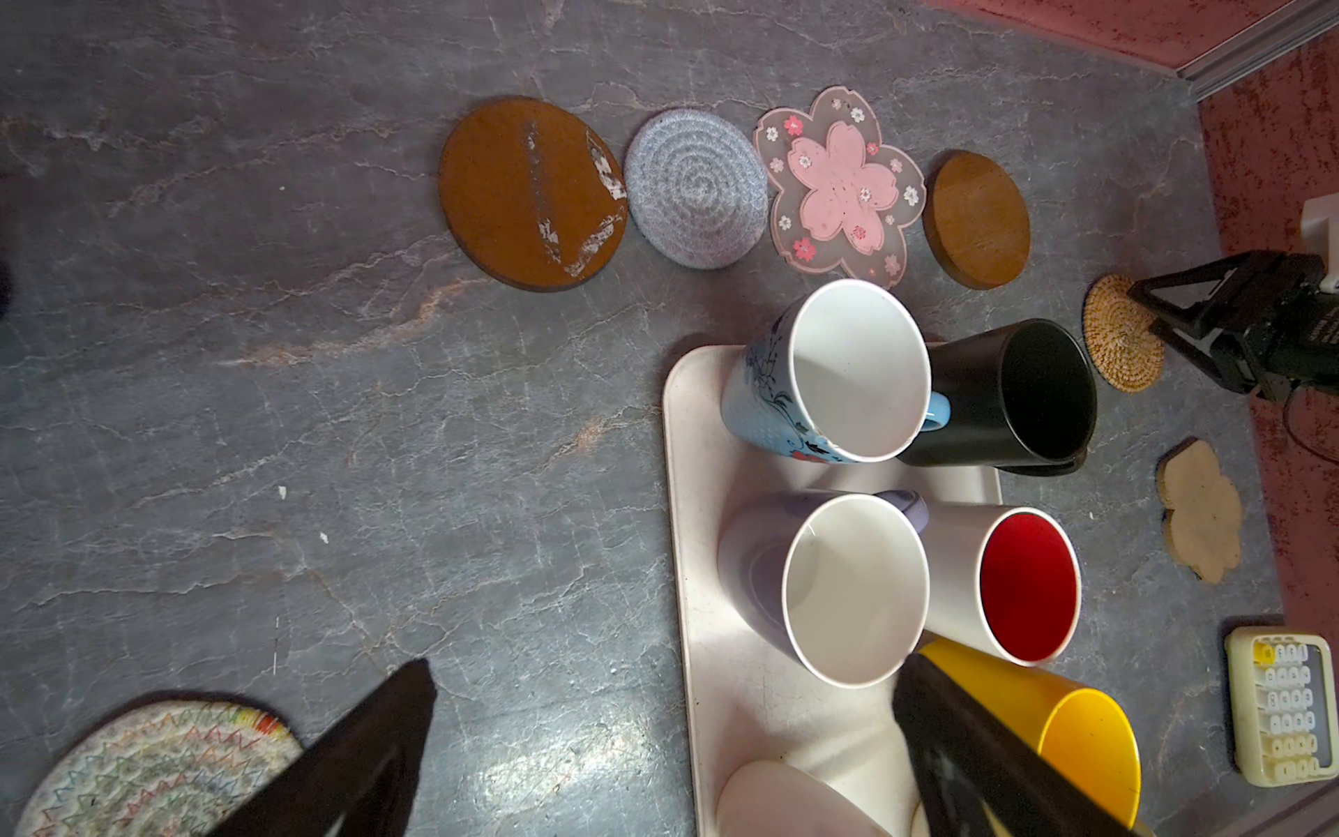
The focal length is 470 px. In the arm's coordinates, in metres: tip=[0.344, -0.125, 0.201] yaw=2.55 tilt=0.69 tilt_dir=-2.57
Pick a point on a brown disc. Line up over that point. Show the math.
Brown disc: at (978, 228)
Spot straight below the gripper: (563, 557)
Gap right in the picture ≈ 0.333 m
Gap up in the picture ≈ 0.239 m
Picture right, in the arm's axes = (cos(yaw), sin(yaw)) = (cos(2.55), sin(2.55)) = (-0.830, 0.558)
Picture up, in the arm's axes = (-sin(yaw), cos(yaw)) = (-0.558, -0.830)
Move = gap right × picture right + gap up × picture up = 0.333 × (-0.830, 0.558) + 0.239 × (-0.558, -0.830) = (-0.410, -0.013) m
Target = tip + move = (0.344, -0.125) + (-0.410, -0.013) = (-0.066, -0.138) m
Length of the move = √((-0.410)² + (-0.013)²) = 0.410 m
Lined up before the move (within 0.02 m)? 0.410 ≥ 0.02, so no
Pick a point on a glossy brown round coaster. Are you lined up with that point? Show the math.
Glossy brown round coaster: at (532, 190)
Spot straight below the gripper: (563, 557)
Gap right in the picture ≈ -0.026 m
Gap up in the picture ≈ 0.202 m
Picture right, in the arm's axes = (cos(yaw), sin(yaw)) = (cos(2.55), sin(2.55)) = (-0.830, 0.558)
Picture up, in the arm's axes = (-sin(yaw), cos(yaw)) = (-0.558, -0.830)
Move = gap right × picture right + gap up × picture up = -0.026 × (-0.830, 0.558) + 0.202 × (-0.558, -0.830) = (-0.091, -0.182) m
Target = tip + move = (0.344, -0.125) + (-0.091, -0.182) = (0.253, -0.307) m
Length of the move = √((-0.091)² + (-0.182)²) = 0.203 m
Lined up (within 0.02 m)? 0.203 ≥ 0.02, so no
